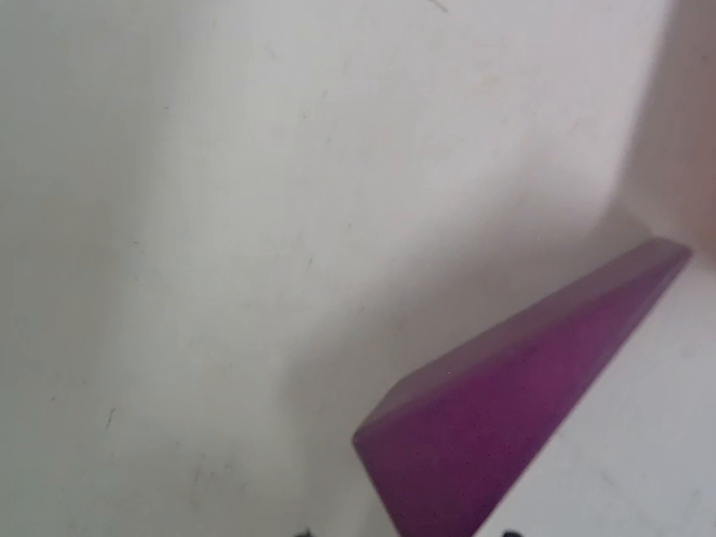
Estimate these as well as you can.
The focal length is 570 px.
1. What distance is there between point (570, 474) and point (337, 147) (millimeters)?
77mm
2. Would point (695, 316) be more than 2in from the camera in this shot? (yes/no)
Yes
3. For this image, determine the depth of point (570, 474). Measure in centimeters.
10.9cm
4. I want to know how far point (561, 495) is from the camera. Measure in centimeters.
11.0cm
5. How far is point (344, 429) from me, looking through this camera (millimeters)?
125mm
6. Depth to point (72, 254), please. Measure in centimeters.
14.6cm
